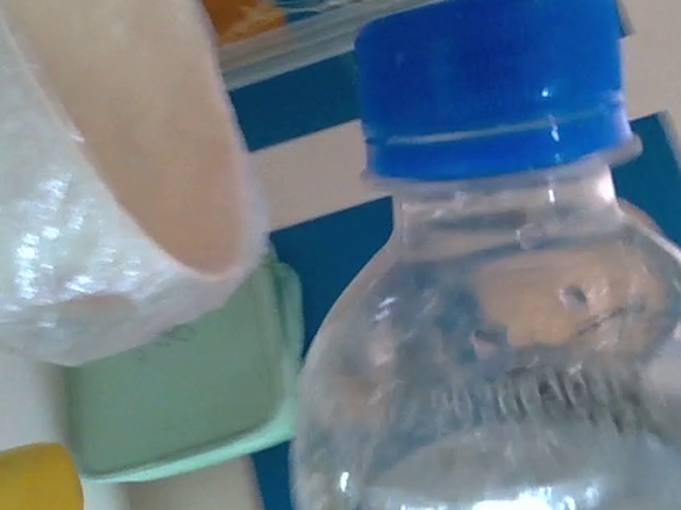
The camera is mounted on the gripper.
How far am I from the blue-capped bottle, measured at the fingertips? Give it in inches. Return JSON.
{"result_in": 1.4}
fingertips to the blue cap, forward component along the approach axis only? Give it in inches. Return JSON.
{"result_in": 0.4}
Left or right: where is the blue cap relative to the jaws? Return JSON.
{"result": "right"}
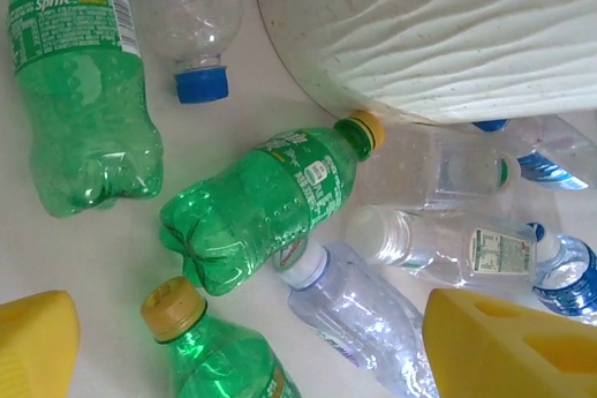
How far am I from the blue cap @ column 202, row 84, measured at the fingertips? Give it in inches. Return JSON.
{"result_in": 7.1}
fingertips to the yellow-capped green bottle @ column 233, row 219, forward component along the approach axis only? Give it in inches. Return JSON.
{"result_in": 4.8}
